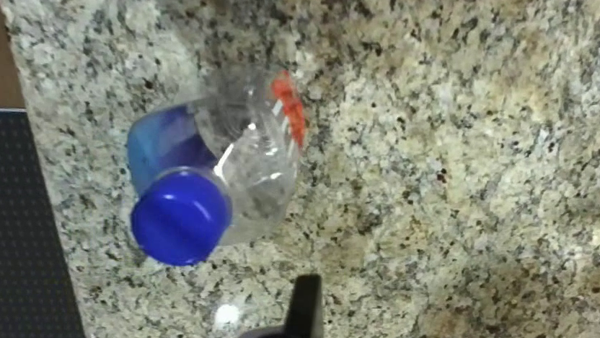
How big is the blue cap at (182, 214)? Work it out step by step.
True span ≈ 3.3 cm
Endpoints: (153, 258), (207, 178)
Span in the image = sqrt((207 - 153)^2 + (258 - 178)^2) = 97 px
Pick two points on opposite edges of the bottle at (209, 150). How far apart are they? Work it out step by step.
True span ≈ 6.3 cm
Endpoints: (189, 101), (247, 241)
Span in the image = sqrt((247 - 189)^2 + (241 - 101)^2) = 152 px
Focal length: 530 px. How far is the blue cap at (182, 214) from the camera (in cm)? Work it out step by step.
Depth = focal length * true span / span in the image = 530 * 3.3 / 97 = 18.0 cm
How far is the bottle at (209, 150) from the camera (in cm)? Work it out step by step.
Depth = focal length * true span / span in the image = 530 * 6.3 / 152 = 22.0 cm
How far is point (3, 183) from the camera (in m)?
1.24
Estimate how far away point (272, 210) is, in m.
0.23
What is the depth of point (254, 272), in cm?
39.4
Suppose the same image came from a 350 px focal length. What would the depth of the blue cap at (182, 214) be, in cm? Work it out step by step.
Depth = focal length * true span / span in the image = 350 * 3.3 / 97 = 11.9 cm
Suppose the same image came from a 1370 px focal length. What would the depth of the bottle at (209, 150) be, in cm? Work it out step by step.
Depth = focal length * true span / span in the image = 1370 * 6.3 / 152 = 56.8 cm
